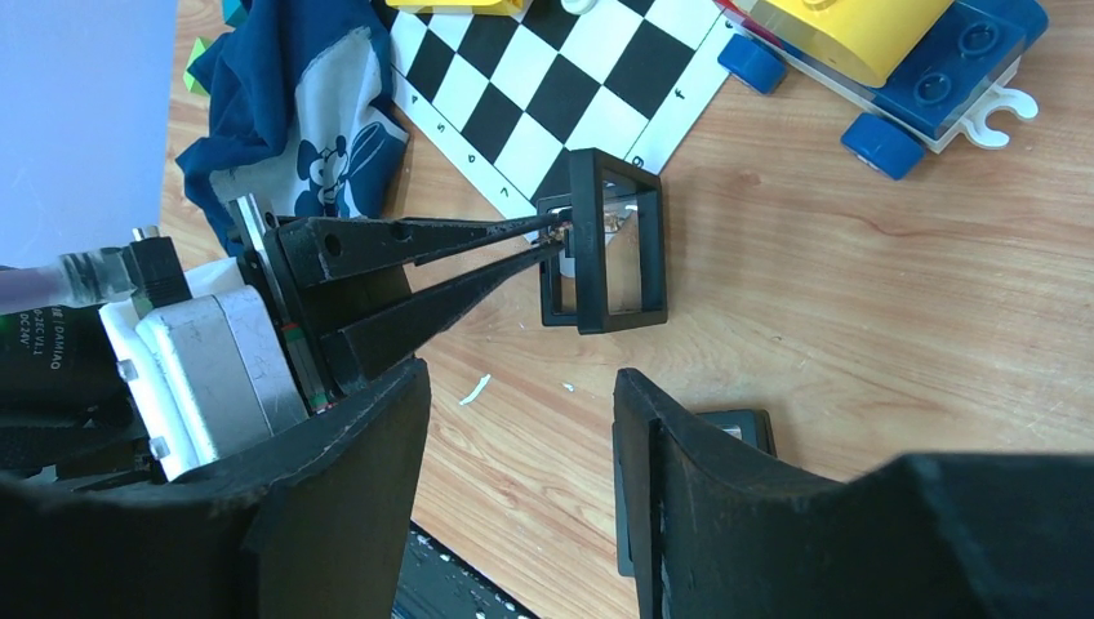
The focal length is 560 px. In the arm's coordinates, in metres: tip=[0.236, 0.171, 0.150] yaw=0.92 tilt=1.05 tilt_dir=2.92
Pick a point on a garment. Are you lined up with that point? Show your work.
Garment: pixel (302, 147)
Spot straight below the gripper: (704, 349)
Gap right in the image ≈ -0.270 m
Gap up in the image ≈ 0.139 m
Image right, in the arm's axes = (cos(yaw), sin(yaw)) = (cos(0.92), sin(0.92)) = (0.606, 0.796)
Image up, in the arm's axes = (-sin(yaw), cos(yaw)) = (-0.796, 0.606)
Move = gap right × image right + gap up × image up = -0.270 × (0.606, 0.796) + 0.139 × (-0.796, 0.606) = (-0.274, -0.131) m
Goal = tip + move = (0.236, 0.171) + (-0.274, -0.131) = (-0.038, 0.040) m
Distance to move = √((-0.274)² + (-0.131)²) = 0.304 m
Lined up (within 0.02 m)? 0.304 ≥ 0.02, so no
